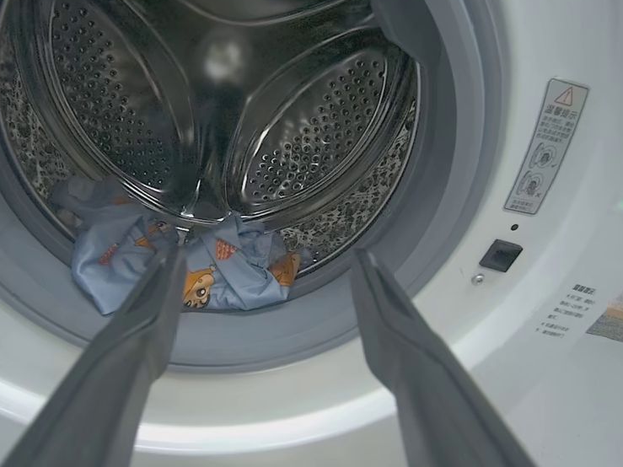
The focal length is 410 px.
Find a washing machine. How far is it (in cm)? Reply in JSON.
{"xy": [464, 96], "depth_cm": 21.3}
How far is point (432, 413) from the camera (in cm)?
6.4
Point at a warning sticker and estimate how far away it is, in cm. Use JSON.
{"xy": [566, 94], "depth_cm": 21.9}
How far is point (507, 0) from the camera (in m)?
0.192
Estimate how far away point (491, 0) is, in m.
0.191
